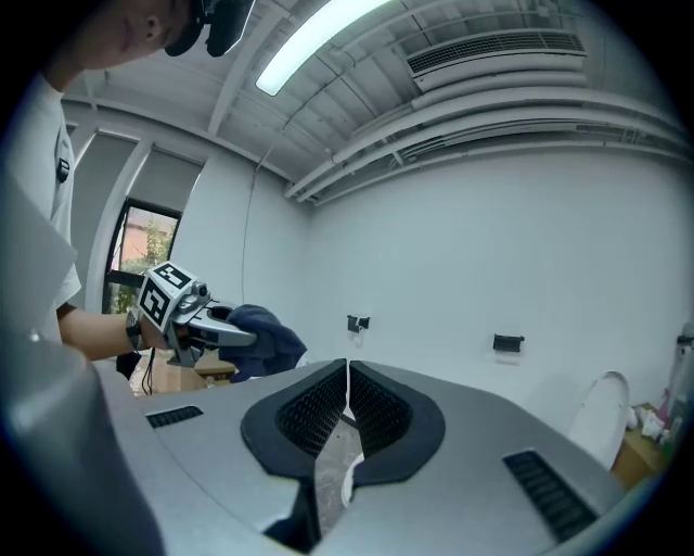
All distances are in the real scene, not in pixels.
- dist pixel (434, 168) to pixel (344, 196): 1.08 m
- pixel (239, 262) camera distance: 1.54 m
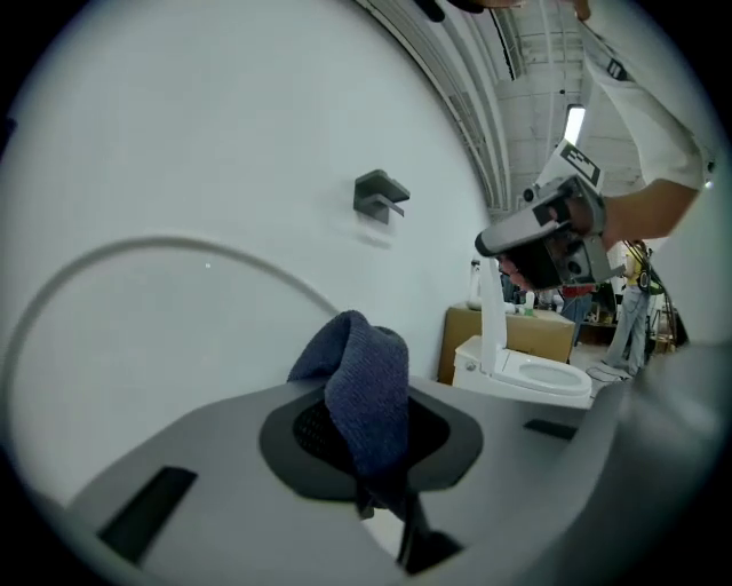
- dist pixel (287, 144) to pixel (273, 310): 0.38 m
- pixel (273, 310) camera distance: 0.34 m
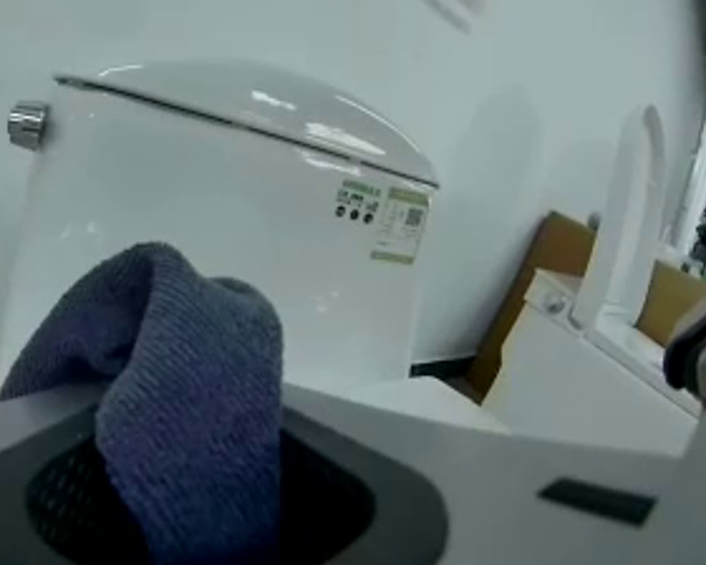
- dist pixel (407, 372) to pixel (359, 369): 0.06 m
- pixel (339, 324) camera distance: 0.39 m
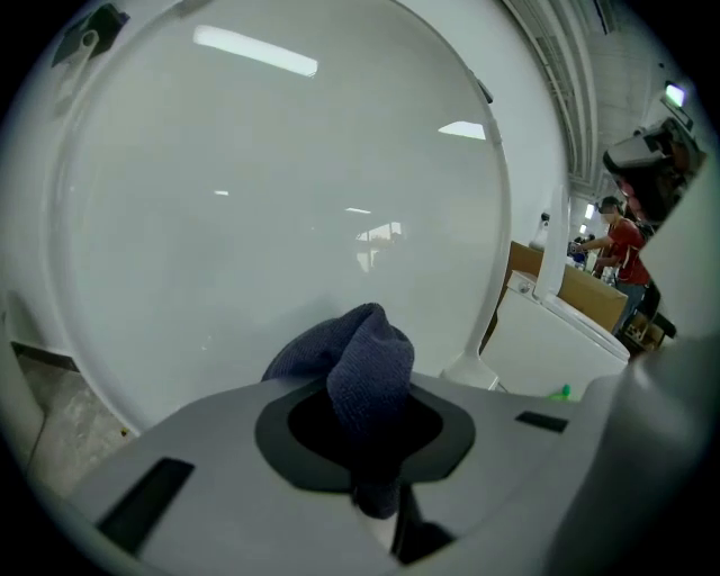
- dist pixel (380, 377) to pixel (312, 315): 0.06 m
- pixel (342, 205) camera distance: 0.10 m
